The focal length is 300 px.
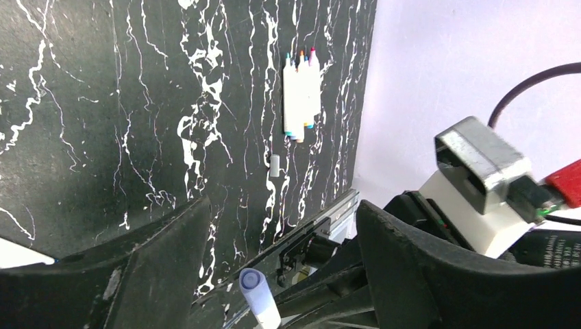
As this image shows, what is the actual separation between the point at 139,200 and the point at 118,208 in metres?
0.019

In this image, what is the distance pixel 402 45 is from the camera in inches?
26.75

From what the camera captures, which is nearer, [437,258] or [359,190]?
[437,258]

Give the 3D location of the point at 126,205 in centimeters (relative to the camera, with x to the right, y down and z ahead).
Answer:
(-13.1, 3.1, 24.4)

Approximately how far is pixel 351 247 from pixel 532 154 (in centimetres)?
61.1

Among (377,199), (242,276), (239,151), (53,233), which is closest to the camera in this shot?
(242,276)

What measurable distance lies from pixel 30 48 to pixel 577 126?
0.795 meters

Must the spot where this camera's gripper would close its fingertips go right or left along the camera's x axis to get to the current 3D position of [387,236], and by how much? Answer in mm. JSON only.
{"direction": "right", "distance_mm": 37}

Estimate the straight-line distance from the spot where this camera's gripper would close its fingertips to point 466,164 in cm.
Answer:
9.7

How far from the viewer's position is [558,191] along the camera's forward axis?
138 mm

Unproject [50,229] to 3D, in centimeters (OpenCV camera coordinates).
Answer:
(-16.0, 4.2, 19.9)

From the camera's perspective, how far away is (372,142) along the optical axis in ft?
2.511

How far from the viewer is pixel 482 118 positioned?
62.7 cm

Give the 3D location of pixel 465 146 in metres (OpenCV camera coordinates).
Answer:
(0.095, -0.011, 0.154)

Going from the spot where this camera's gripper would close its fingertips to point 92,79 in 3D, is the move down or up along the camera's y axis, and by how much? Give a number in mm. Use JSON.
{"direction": "up", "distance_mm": 79}

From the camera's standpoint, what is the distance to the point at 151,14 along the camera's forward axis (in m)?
0.227

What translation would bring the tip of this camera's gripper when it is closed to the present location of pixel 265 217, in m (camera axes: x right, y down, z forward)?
(-0.027, 0.055, 0.288)

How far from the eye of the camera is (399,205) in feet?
0.613

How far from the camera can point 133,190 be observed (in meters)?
0.246

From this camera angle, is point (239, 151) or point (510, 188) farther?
point (239, 151)

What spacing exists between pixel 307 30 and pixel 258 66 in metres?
0.124

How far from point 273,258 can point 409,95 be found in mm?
492

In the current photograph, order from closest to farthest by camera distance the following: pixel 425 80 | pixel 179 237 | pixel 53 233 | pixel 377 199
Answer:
pixel 179 237
pixel 53 233
pixel 425 80
pixel 377 199

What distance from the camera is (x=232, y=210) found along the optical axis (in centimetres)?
36.7

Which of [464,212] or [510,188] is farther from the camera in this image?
[464,212]

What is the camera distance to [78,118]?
0.200 metres

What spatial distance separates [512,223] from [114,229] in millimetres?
275
